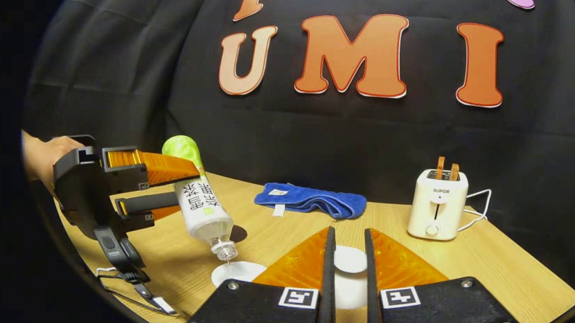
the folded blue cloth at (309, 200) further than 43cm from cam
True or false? true
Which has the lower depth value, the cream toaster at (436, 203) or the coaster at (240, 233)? the cream toaster
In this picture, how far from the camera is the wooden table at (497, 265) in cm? 21.4cm
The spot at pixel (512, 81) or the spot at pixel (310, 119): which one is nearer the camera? the spot at pixel (512, 81)
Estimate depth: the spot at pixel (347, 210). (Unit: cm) 57.3cm
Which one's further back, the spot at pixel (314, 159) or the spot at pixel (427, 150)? the spot at pixel (314, 159)
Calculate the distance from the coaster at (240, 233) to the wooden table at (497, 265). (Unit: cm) 54.2cm
